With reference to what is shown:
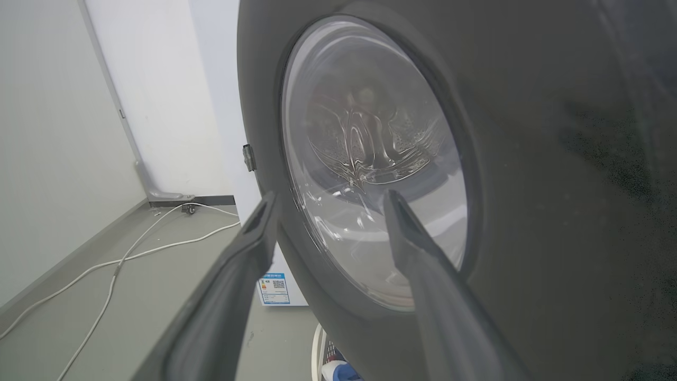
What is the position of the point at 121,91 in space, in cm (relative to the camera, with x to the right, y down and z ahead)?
(-88.9, -37.7, 102.5)

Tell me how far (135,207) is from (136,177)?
137 millimetres

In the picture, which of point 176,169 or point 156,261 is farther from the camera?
point 176,169

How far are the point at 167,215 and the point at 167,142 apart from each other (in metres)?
0.346

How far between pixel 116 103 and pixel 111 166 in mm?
261

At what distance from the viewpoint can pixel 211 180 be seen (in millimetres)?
1193

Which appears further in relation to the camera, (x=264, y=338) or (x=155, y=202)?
(x=155, y=202)

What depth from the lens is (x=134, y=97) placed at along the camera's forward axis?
1.035 metres

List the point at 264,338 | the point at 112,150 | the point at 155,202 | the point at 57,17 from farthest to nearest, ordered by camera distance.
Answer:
1. the point at 155,202
2. the point at 112,150
3. the point at 57,17
4. the point at 264,338

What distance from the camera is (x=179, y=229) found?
1095mm

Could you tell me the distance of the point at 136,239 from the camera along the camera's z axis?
1041mm

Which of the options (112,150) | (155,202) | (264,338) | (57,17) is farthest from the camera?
(155,202)

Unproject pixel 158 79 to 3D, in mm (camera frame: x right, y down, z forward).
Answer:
(-709, -410, 1000)

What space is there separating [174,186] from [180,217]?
0.518ft

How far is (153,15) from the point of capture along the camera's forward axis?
35.40 inches

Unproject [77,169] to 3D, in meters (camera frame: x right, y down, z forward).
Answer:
(-0.925, -0.048, 0.876)

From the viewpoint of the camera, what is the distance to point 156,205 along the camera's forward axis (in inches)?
49.14

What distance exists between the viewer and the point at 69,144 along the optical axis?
847 millimetres

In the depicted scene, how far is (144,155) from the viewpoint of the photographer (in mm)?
1151

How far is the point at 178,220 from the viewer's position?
1.157 meters

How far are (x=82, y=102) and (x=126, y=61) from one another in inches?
8.83

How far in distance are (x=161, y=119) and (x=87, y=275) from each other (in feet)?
2.112

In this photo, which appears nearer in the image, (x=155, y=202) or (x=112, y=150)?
(x=112, y=150)
